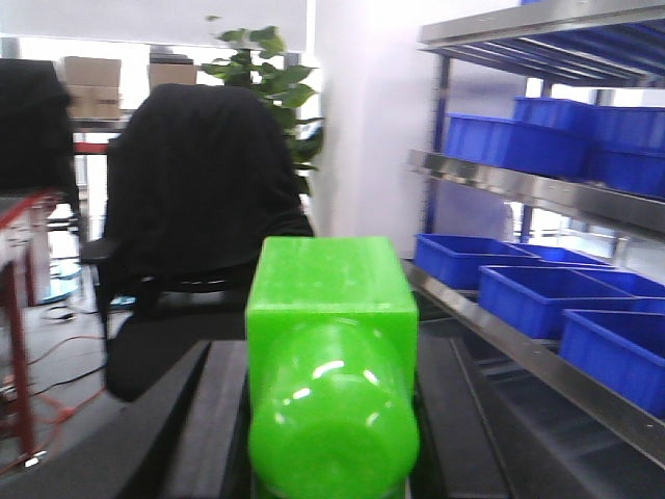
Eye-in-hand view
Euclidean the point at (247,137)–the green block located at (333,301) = 5.1 ft
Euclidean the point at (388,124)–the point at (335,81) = 1.4 ft
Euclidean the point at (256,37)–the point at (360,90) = 2.2 ft
